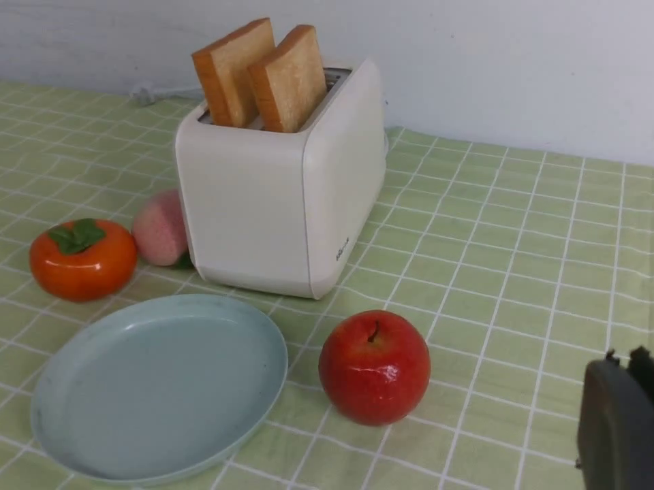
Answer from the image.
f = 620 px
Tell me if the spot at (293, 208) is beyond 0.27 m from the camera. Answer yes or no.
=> Yes
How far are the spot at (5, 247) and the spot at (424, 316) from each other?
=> About 0.442 m
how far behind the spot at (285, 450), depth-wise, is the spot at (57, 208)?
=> About 0.293 m
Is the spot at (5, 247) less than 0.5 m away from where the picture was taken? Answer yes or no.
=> No
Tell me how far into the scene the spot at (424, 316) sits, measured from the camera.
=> About 0.545 m
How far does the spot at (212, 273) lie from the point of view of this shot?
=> About 0.558 m
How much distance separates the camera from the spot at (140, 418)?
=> About 0.471 m
